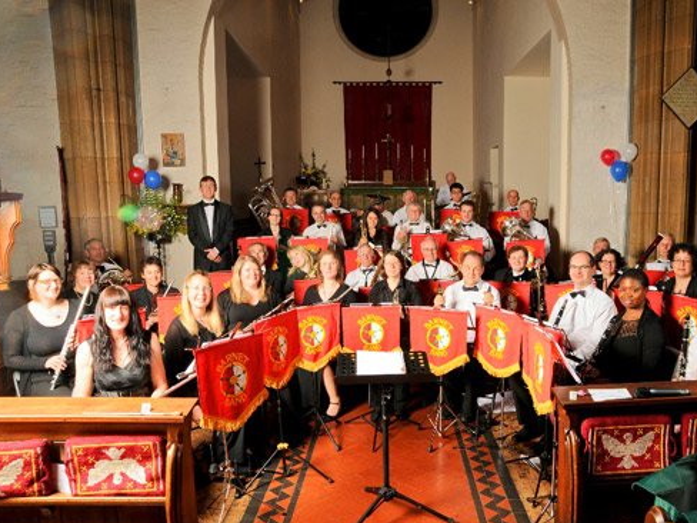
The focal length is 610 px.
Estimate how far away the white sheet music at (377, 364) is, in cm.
428.3
